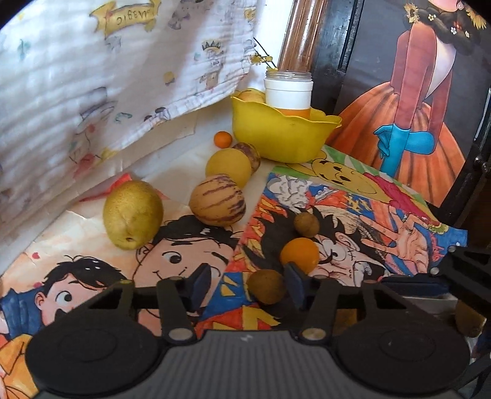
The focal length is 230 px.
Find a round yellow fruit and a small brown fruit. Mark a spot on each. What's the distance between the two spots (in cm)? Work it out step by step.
Round yellow fruit: at (229, 166), depth: about 25.5 cm
Small brown fruit: at (266, 286), depth: about 16.1 cm
Difference across the image: about 11.2 cm
Depth difference = 25.5 - 16.1 = 9.4 cm
Total distance = sqrt(difference across the image^2 + depth difference^2) = sqrt(11.2^2 + 9.4^2) = 14.6 cm
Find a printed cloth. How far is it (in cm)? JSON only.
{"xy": [107, 77], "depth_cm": 10.6}
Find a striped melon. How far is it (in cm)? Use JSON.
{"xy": [217, 199], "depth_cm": 20.4}
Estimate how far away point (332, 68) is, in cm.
59.0
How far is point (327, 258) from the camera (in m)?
0.229
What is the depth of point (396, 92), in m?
0.561
